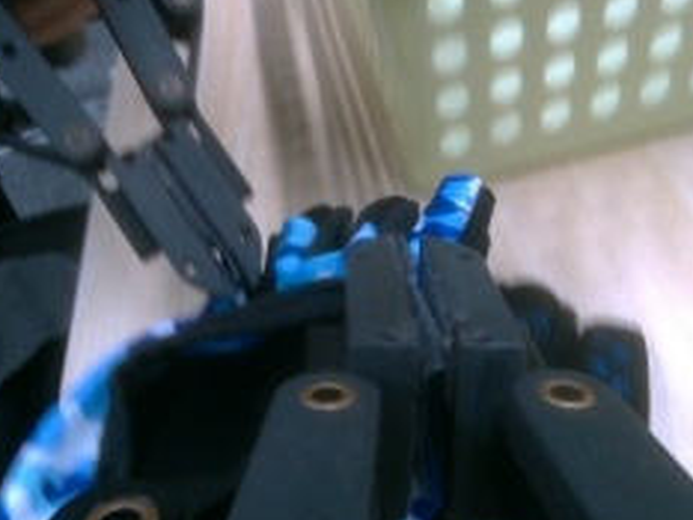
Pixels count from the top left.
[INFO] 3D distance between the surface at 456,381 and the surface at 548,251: 12.2 cm.
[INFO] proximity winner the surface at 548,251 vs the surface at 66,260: The surface at 548,251.
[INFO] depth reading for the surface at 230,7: 29.8 cm.
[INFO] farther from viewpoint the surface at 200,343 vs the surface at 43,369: The surface at 43,369.
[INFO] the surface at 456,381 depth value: 7.4 cm.
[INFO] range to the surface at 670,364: 15.9 cm.
